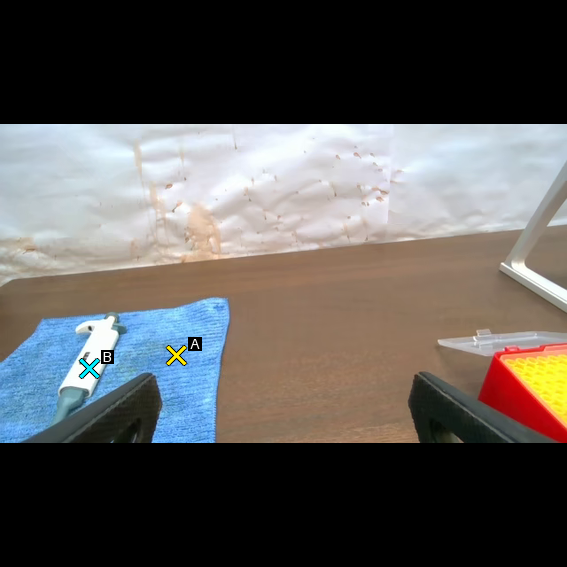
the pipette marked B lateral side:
Left.
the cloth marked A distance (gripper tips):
11.6 inches.
